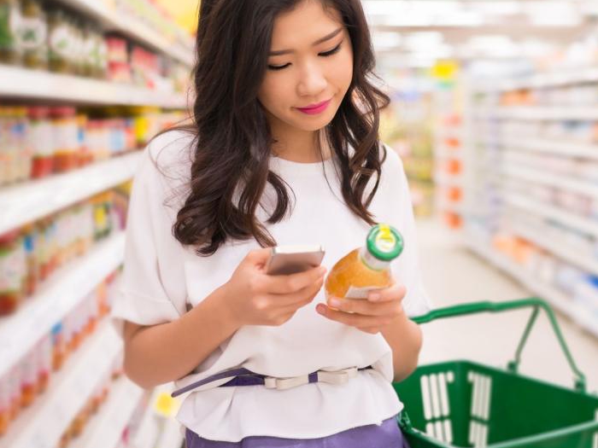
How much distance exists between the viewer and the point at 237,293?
1218 mm

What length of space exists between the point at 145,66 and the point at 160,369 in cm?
215

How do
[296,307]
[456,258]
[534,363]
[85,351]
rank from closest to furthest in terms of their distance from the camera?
[296,307], [85,351], [534,363], [456,258]

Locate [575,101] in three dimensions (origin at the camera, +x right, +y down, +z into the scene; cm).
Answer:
(233, -104, 666)

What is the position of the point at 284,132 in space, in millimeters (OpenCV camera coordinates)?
(-26, -165, 1469)

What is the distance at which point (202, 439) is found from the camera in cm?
144

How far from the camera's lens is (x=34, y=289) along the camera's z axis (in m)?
1.78

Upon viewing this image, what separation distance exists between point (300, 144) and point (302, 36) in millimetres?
239

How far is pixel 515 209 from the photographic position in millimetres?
8387

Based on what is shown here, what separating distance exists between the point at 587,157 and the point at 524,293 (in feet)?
5.45

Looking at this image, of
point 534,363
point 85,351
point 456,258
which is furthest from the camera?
point 456,258

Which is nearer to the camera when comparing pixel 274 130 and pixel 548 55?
pixel 274 130

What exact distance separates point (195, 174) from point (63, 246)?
0.85 meters

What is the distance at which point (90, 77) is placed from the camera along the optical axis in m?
2.34

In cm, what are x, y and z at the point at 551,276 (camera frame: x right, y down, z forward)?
(226, 47, 710)

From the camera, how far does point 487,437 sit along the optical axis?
2.12 m

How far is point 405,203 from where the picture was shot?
5.12ft

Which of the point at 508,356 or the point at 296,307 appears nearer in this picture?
the point at 296,307

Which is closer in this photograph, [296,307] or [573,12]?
[296,307]

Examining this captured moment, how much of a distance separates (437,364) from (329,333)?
2.62 ft

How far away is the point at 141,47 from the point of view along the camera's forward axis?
3.42 metres

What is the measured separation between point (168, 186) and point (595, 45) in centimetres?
596

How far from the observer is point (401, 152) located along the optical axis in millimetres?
15405
